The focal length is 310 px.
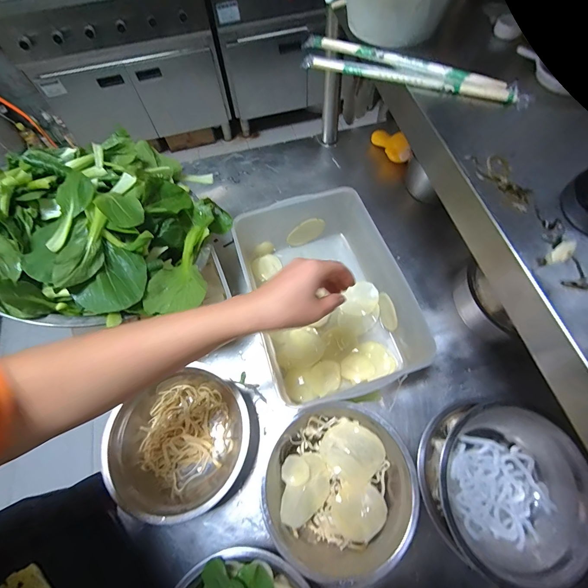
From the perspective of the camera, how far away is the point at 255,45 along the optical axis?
1.374 metres

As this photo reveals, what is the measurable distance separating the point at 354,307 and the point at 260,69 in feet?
4.872

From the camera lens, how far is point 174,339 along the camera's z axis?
272mm

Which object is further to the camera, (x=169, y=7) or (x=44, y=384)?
(x=169, y=7)

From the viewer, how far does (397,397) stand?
19.09 inches

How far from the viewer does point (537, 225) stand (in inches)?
9.98

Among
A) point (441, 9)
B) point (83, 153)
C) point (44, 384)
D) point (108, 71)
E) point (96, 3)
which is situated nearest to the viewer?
point (44, 384)

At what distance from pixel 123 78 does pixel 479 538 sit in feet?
6.286

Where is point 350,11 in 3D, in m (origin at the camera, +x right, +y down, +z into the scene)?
(0.070, -0.347, 0.377)

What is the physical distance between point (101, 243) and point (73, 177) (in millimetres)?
107

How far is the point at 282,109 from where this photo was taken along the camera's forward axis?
1683 mm

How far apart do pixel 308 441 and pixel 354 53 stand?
51.0cm

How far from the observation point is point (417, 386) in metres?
0.490

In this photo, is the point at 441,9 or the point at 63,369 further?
the point at 441,9

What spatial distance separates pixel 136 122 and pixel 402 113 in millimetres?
1636

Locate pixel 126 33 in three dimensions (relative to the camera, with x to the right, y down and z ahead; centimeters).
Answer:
(-66.0, -102.5, 120.4)

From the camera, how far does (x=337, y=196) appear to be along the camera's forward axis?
507 mm

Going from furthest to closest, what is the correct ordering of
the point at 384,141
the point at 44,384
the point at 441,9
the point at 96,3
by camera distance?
the point at 96,3
the point at 384,141
the point at 441,9
the point at 44,384

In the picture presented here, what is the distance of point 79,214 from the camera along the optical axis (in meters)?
0.381

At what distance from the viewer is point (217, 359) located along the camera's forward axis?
0.515 m

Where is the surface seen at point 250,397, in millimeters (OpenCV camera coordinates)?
(-70, 165, 490)

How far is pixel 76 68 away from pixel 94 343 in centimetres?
165.1

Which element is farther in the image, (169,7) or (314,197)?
(169,7)
